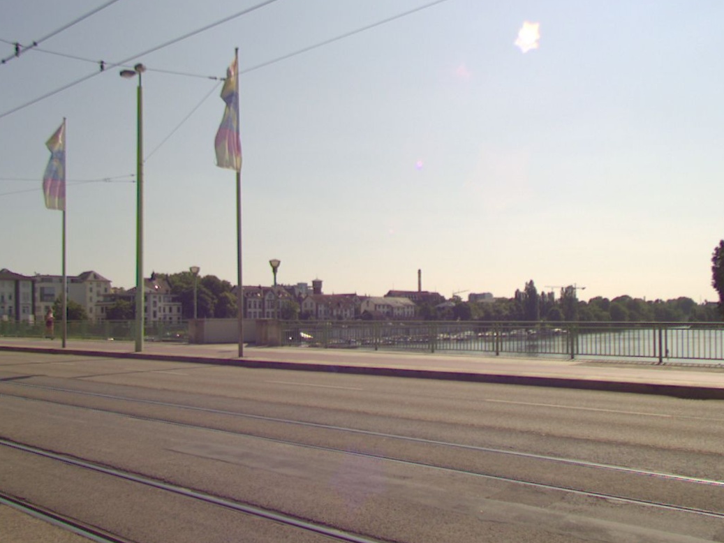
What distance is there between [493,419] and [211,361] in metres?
14.3

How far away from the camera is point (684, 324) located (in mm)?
18208

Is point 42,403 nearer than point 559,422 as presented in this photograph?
No

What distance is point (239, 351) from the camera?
2699 centimetres

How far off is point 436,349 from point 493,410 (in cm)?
1234

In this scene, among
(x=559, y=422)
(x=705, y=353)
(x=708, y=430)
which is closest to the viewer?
(x=708, y=430)

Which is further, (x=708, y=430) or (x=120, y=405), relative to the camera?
(x=120, y=405)

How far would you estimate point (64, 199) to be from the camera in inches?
1208

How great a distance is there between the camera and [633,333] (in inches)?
747

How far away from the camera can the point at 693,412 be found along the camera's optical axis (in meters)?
10.8

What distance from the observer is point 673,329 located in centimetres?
1838

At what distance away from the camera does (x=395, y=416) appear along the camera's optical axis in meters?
10.3

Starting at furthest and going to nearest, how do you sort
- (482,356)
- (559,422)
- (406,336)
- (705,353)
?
(406,336) → (482,356) → (705,353) → (559,422)

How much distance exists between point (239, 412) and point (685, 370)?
1129cm

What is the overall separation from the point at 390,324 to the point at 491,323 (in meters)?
4.04

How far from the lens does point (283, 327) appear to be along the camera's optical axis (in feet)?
91.5

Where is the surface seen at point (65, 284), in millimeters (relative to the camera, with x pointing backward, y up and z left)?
(-30444, -572, 13074)

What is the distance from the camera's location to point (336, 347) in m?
25.9

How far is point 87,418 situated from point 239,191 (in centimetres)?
1411

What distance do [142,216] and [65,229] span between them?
6.00 meters

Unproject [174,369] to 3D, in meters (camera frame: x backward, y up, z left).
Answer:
(-20.61, -2.86, 5.60)

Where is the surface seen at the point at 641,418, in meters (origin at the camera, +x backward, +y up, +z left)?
(-10.05, -2.06, -4.03)

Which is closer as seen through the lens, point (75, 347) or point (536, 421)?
point (536, 421)
